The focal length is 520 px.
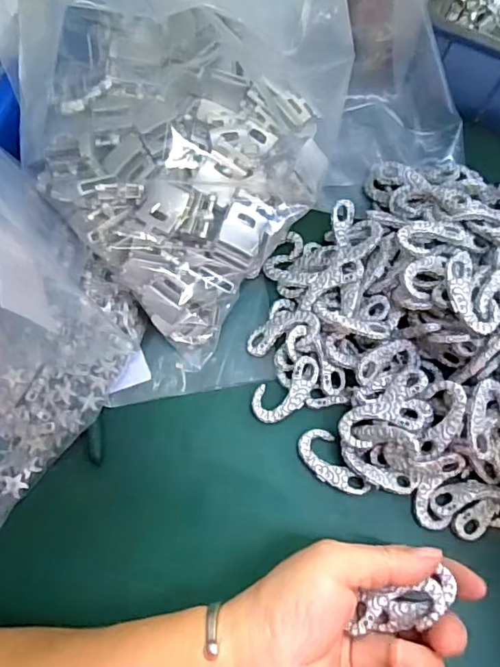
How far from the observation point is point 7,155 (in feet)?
0.946

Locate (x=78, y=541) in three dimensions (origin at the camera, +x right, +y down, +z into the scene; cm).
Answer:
(-10.2, 12.4, 30.9)

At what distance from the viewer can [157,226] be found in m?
0.296

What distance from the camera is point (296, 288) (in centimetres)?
35.1

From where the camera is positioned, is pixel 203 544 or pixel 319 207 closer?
pixel 203 544

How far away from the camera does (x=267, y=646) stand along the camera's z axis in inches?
8.98

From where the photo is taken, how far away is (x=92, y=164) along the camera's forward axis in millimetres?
306

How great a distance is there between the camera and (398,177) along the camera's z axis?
37.9 cm

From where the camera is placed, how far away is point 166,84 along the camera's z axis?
0.325 metres

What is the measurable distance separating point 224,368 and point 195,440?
50mm

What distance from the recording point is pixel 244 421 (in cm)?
33.0

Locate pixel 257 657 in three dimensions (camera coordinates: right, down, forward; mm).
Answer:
(3, 142, 227)

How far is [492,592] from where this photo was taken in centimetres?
30.5

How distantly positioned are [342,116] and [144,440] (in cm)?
27.8

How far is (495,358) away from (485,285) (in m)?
0.045

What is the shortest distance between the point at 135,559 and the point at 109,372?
111 mm

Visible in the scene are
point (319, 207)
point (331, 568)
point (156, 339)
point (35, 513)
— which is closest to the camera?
point (331, 568)

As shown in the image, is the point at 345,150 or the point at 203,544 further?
the point at 345,150

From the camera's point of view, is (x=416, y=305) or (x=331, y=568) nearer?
(x=331, y=568)

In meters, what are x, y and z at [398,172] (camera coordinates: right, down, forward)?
(0.109, -0.118, 0.379)

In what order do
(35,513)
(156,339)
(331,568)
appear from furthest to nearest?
1. (156,339)
2. (35,513)
3. (331,568)

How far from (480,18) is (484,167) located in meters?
0.126

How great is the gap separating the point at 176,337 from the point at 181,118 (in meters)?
0.135
